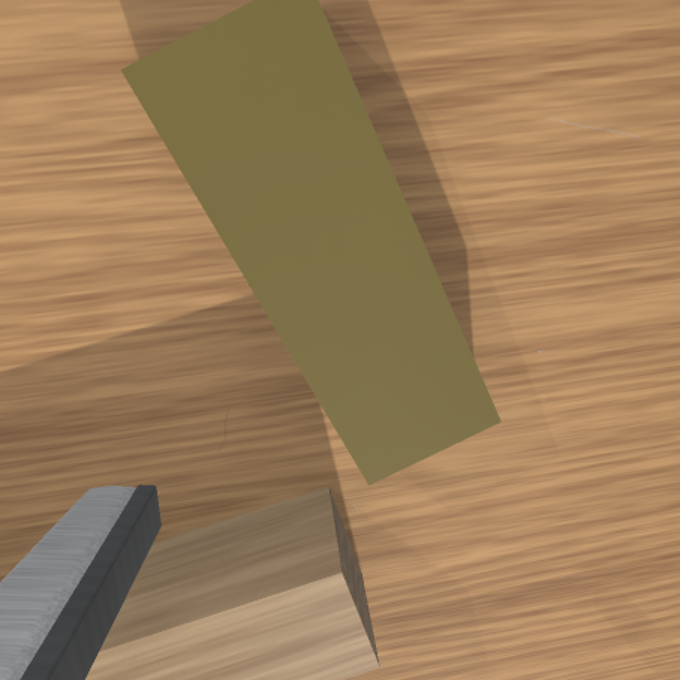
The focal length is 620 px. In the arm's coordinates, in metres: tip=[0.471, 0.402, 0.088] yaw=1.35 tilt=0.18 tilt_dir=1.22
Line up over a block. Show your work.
Block: at (318, 225)
Going straight down, the gripper lands at: (359, 293)
Gap right in the picture ≈ -0.010 m
Gap up in the picture ≈ 0.017 m
Picture right, in the arm's axes = (cos(yaw), sin(yaw)) = (cos(1.35), sin(1.35)) = (0.219, 0.976)
Picture up, in the arm's axes = (-sin(yaw), cos(yaw)) = (-0.976, 0.219)
Move = gap right * picture right + gap up * picture up = -0.010 * (0.219, 0.976) + 0.017 * (-0.976, 0.219) = (-0.019, -0.006) m
Goal = tip + move = (0.471, 0.402) + (-0.019, -0.006) = (0.452, 0.396) m
Length of the move = sqrt((-0.019)^2 + (-0.006)^2) = 0.01992 m
Lined up to begin with (within 0.02 m)? 0.01992 < 0.02, so yes
